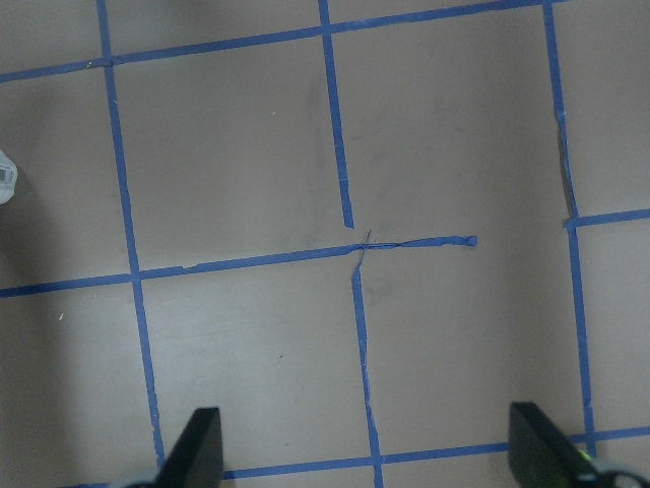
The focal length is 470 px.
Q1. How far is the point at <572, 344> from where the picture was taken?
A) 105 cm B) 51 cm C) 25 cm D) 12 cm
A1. B) 51 cm

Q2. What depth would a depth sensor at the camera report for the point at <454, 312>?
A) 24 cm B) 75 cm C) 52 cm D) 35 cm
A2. C) 52 cm

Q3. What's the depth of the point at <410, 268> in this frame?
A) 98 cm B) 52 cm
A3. B) 52 cm

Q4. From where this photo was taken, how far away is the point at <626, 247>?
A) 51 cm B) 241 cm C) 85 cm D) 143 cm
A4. A) 51 cm

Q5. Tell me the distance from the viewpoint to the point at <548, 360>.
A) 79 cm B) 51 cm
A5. B) 51 cm

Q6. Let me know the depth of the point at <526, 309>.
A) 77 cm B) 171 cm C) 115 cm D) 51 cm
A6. D) 51 cm

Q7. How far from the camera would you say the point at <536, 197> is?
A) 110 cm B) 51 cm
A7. B) 51 cm

